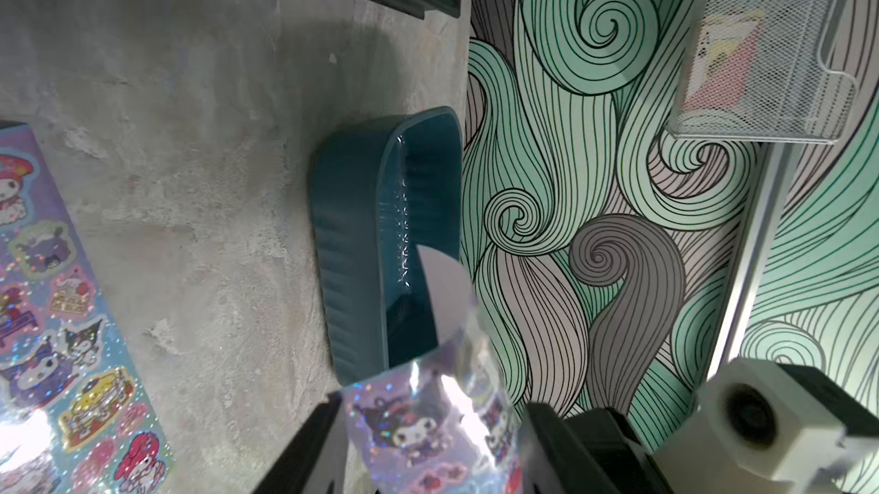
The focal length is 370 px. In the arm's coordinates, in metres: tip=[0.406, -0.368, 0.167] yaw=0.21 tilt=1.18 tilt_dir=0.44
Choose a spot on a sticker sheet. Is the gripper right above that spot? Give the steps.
Sticker sheet: pixel (42, 447)
Where the gripper would land: (94, 301)
Error right in the image ≈ -0.025 m
Error up in the image ≈ -0.047 m
Image right, in the arm's axes = (cos(yaw), sin(yaw)) = (cos(0.21), sin(0.21)) = (0.978, 0.208)
Image up, in the arm's axes = (-sin(yaw), cos(yaw)) = (-0.208, 0.978)
Move = error right · image right + error up · image up = -0.025 · (0.978, 0.208) + (-0.047) · (-0.208, 0.978) = (-0.015, -0.051) m
New position = tip + move = (0.406, -0.368) + (-0.015, -0.051) = (0.391, -0.419) m
Distance to move = √((-0.015)² + (-0.051)²) = 0.053 m
Lined up (within 0.02 m)? 0.053 ≥ 0.02, so no
